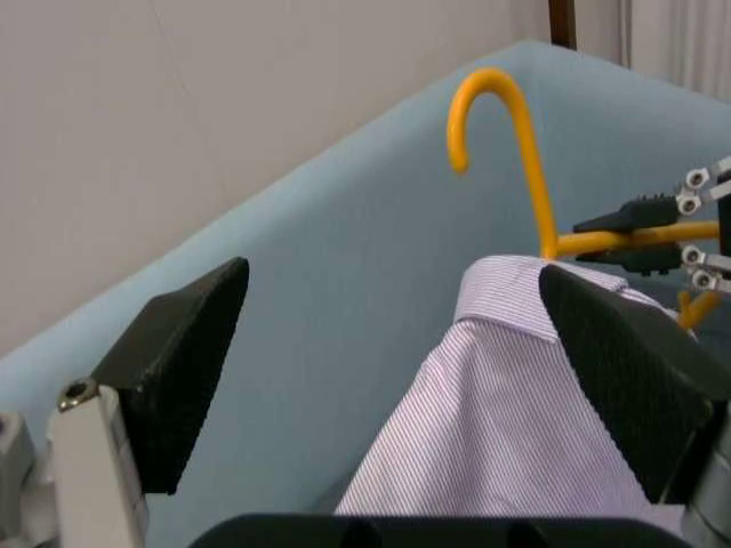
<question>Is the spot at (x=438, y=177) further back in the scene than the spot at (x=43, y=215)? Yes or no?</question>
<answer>yes</answer>
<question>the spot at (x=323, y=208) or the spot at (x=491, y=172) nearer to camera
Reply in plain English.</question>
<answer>Comparing how far the spot at (x=323, y=208) and the spot at (x=491, y=172) are from the camera, the nearer is the spot at (x=323, y=208).</answer>
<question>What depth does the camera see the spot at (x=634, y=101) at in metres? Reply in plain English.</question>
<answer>In this image, the depth of the spot at (x=634, y=101) is roughly 0.588 meters.</answer>
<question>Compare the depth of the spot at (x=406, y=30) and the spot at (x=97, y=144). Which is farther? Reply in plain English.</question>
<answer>Comparing the spot at (x=406, y=30) with the spot at (x=97, y=144), the object at greater depth is the spot at (x=406, y=30).</answer>
